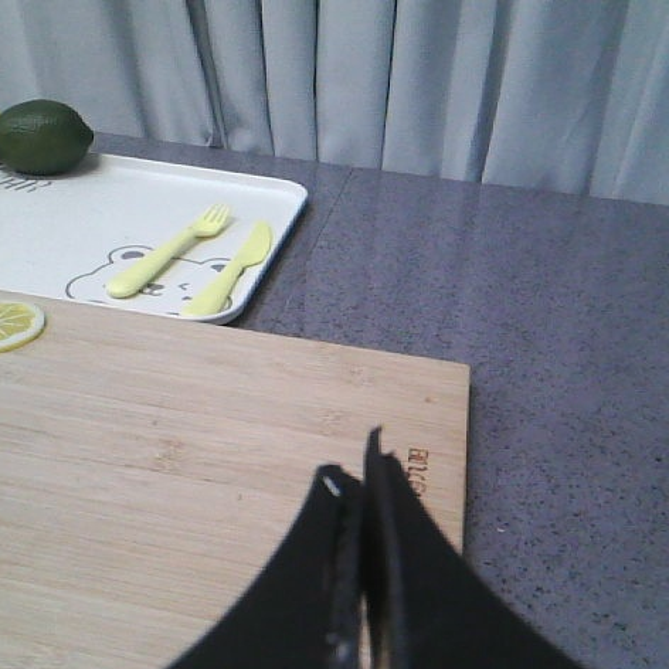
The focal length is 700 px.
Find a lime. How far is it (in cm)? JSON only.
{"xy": [41, 138], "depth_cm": 62.0}
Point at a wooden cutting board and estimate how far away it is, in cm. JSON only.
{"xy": [104, 475], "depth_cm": 32.2}
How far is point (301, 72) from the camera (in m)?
0.719
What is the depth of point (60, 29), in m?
0.741
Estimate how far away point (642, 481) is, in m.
0.371
